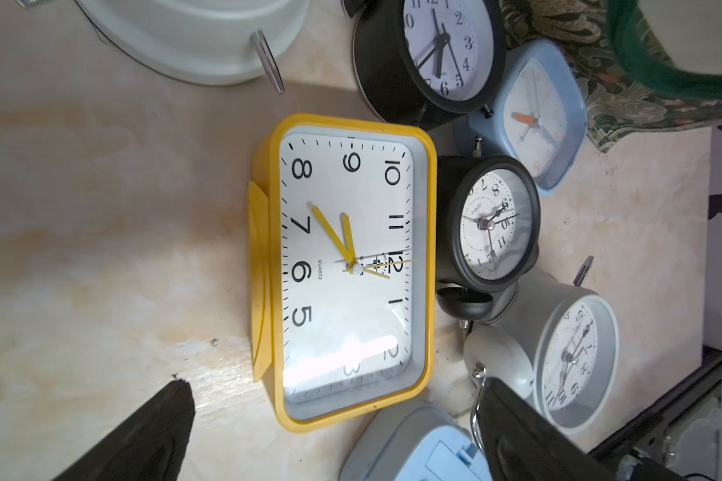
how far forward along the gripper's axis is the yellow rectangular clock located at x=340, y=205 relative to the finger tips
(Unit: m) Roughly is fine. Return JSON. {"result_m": 0.08}
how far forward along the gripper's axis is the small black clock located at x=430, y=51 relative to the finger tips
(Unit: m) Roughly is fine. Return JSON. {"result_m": 0.13}
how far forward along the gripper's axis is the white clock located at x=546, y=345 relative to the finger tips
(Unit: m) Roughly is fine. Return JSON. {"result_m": 0.08}
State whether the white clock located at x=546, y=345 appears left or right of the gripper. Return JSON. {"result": "right"}
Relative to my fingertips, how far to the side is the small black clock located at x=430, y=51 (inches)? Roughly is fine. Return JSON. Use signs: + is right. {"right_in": 2}
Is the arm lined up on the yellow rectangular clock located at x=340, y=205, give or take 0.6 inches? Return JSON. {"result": false}
